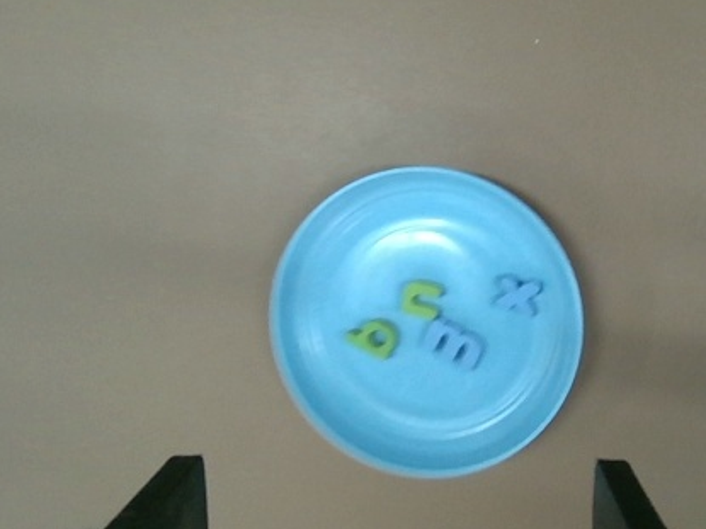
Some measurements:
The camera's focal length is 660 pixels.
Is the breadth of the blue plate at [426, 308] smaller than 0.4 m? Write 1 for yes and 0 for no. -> 1
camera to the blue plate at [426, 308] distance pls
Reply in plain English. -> The blue plate at [426, 308] has a depth from the camera of 42.8 cm.
